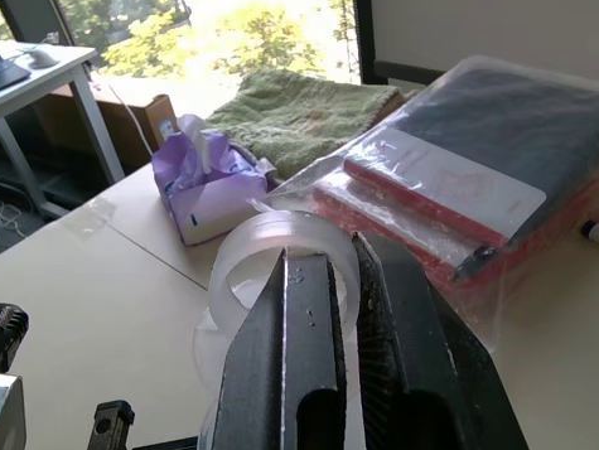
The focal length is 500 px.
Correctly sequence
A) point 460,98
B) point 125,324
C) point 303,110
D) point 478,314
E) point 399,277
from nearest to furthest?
1. point 399,277
2. point 478,314
3. point 125,324
4. point 460,98
5. point 303,110

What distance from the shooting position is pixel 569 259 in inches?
15.46

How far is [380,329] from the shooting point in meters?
0.073

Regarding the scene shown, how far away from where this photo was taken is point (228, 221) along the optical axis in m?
0.475

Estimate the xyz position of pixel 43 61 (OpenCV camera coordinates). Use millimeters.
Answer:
(-609, -391, 1154)

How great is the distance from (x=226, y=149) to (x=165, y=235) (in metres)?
0.111

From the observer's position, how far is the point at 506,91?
476 mm

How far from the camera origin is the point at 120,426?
0.662ft

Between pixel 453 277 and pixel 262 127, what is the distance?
1.066 ft

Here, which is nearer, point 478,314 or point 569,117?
point 478,314

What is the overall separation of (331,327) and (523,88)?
47.6 cm

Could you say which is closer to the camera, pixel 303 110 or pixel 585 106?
pixel 585 106

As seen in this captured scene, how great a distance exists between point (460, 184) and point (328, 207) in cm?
11.4

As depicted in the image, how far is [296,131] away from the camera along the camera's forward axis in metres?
0.593

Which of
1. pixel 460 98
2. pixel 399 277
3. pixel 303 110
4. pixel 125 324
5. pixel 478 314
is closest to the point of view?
pixel 399 277

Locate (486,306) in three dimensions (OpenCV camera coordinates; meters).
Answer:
(0.128, 0.057, 0.347)

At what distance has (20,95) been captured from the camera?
1066 mm

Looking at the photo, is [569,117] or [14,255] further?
[14,255]

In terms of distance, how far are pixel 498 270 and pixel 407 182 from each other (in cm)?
9.5

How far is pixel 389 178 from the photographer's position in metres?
0.404

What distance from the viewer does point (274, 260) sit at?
0.100 meters

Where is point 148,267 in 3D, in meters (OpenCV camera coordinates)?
(-0.143, 0.040, 0.462)

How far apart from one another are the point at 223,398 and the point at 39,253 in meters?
0.522
